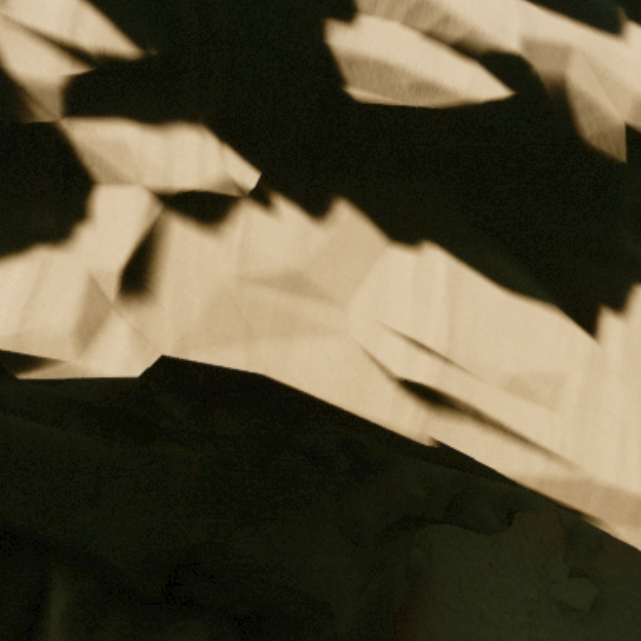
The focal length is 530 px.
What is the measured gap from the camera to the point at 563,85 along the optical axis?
5698mm

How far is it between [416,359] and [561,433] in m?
2.09

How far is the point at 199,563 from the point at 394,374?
20.7 ft

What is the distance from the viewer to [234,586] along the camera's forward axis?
420 inches

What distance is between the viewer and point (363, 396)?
22.4ft

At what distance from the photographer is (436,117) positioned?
19.2ft

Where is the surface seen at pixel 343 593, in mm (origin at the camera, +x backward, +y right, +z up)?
(-10429, 517, -4990)

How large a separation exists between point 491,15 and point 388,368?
13.9 feet

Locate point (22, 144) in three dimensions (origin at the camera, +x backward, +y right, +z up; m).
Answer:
(-6.40, -3.25, 2.00)

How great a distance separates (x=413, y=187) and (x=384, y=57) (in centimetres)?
185

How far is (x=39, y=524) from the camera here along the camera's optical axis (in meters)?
10.1

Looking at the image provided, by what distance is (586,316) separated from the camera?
690 centimetres

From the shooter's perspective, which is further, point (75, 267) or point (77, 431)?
point (77, 431)

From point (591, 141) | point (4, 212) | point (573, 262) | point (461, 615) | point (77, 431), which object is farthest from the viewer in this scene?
point (461, 615)

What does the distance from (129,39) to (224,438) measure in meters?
6.23

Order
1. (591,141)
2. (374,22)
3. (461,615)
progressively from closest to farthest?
(374,22), (591,141), (461,615)

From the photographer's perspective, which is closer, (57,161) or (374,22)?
(374,22)

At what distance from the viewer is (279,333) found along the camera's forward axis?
22.3 ft

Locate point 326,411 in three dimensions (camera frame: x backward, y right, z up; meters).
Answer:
(-7.25, 0.13, -1.17)

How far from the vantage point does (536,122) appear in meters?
5.91

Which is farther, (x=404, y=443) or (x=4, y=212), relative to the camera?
(x=404, y=443)

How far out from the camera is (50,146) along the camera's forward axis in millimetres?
6404

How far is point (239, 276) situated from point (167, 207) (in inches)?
45.5
